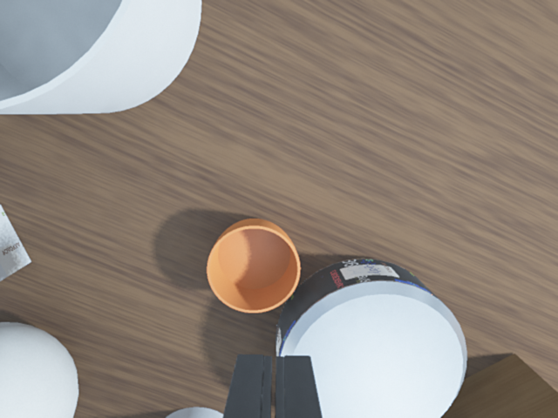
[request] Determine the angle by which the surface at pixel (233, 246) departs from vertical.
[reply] 90°
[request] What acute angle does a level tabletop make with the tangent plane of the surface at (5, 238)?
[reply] 90°
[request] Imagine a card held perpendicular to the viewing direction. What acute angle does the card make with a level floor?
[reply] 14°
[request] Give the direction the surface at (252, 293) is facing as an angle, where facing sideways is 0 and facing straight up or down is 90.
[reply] 10°
